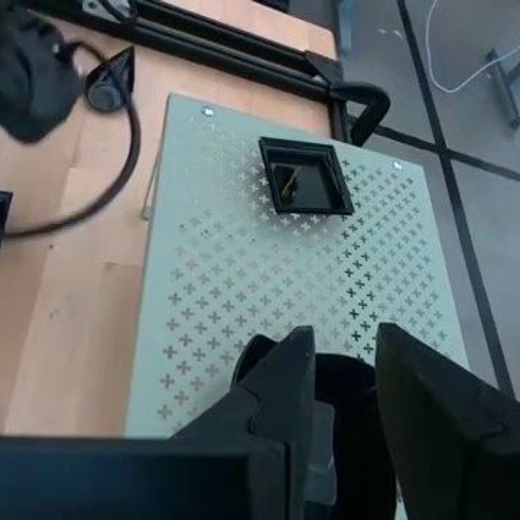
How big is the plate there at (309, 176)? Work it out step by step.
Real size ≈ 5.9 cm
Endpoints: (266, 176), (343, 176)
Size in pixels = 343 − 266 = 77 px
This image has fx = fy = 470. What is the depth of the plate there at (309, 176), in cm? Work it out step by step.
Distance from the camera = focal length × real size / size in pixels = 470 × 5.9 / 77 = 36.0 cm
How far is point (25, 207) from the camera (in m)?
0.418
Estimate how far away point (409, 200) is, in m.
0.399
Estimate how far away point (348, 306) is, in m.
0.320
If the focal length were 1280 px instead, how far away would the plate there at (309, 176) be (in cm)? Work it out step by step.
Distance from the camera = focal length × real size / size in pixels = 1280 × 5.9 / 77 = 98.1 cm
